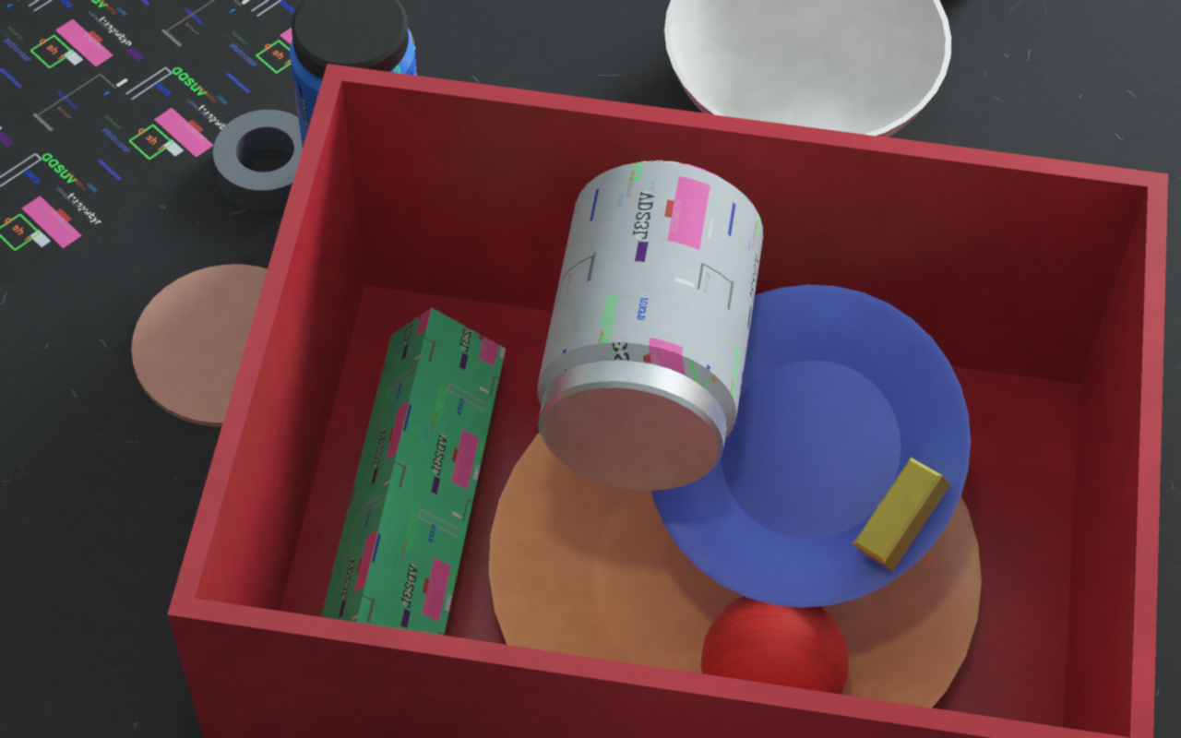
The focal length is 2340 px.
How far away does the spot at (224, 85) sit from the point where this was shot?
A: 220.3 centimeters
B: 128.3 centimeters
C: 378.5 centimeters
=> A
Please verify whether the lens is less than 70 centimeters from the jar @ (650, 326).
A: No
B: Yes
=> A
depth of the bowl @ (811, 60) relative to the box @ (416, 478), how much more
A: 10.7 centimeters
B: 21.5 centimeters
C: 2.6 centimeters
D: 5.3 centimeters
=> B
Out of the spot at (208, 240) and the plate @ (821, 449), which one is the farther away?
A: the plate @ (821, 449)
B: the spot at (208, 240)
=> B
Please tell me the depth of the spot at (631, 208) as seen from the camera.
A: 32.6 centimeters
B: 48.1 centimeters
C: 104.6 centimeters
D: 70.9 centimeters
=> C
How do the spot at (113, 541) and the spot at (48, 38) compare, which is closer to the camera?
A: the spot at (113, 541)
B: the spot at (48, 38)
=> A
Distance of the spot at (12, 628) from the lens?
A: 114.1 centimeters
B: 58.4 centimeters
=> A
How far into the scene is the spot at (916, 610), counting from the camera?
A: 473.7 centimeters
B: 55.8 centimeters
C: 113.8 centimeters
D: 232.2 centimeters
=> C
